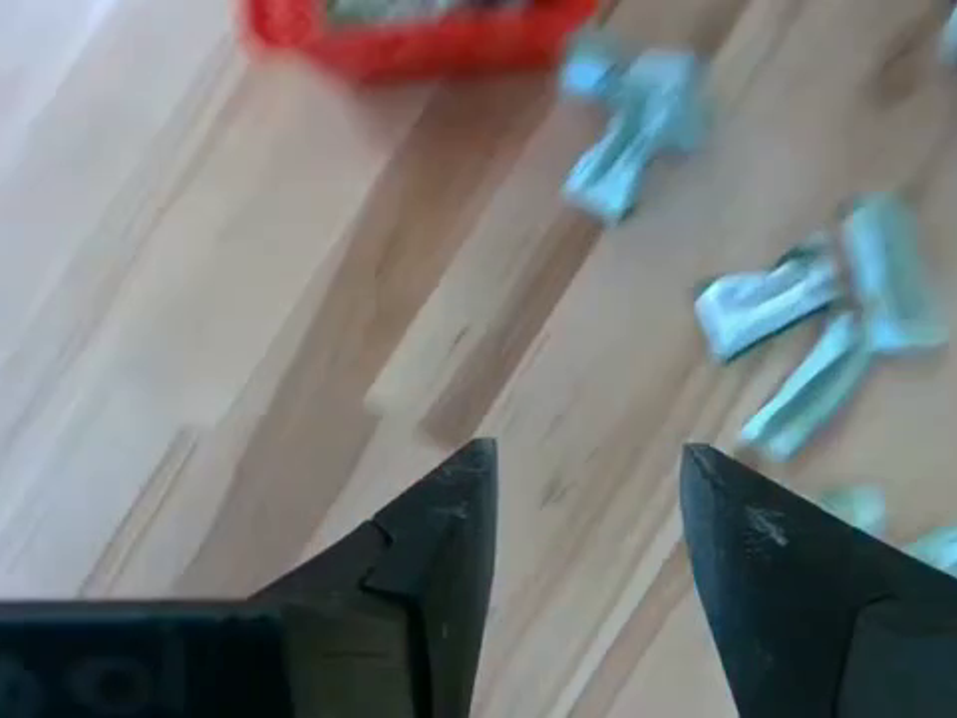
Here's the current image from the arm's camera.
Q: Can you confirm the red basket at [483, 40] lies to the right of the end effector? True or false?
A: False
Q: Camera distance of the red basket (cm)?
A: 22.8 cm
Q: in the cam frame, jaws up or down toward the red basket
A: Up
